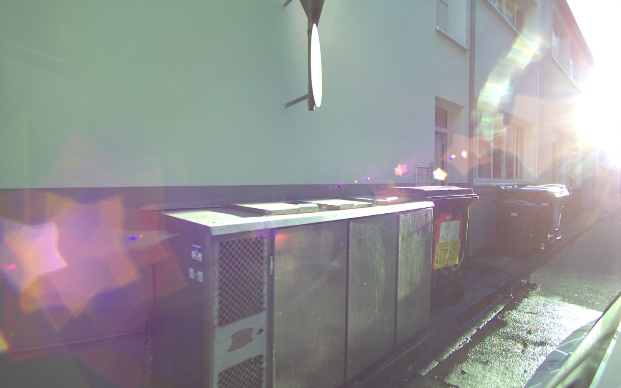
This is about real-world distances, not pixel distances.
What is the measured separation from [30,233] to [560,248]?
355 inches

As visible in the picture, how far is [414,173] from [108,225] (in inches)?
153

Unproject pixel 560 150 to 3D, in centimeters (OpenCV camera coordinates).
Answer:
(987, -150, 1246)

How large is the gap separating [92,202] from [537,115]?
10.9 m

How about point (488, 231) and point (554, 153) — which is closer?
point (488, 231)

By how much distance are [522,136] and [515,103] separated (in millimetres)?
2231

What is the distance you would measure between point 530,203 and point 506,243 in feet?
2.84

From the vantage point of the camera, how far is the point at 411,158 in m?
4.60

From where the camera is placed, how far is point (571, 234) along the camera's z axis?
8701 millimetres

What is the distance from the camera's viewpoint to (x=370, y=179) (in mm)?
3952

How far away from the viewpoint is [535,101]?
8954mm

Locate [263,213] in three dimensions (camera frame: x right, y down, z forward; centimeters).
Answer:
(-37, 19, 276)

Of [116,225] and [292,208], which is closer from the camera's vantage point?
[116,225]

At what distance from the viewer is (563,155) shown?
489 inches

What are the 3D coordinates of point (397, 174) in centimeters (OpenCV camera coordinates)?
(125, -21, 436)

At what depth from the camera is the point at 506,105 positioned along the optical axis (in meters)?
7.29

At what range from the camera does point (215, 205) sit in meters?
2.39

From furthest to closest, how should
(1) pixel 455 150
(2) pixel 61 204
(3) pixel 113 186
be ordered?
(1) pixel 455 150
(3) pixel 113 186
(2) pixel 61 204

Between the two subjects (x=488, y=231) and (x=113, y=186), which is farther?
(x=488, y=231)

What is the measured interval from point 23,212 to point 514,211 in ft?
23.0

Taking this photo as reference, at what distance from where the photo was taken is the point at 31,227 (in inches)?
71.3

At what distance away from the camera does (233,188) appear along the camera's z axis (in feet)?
8.75

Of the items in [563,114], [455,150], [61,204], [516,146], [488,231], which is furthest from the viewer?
[563,114]
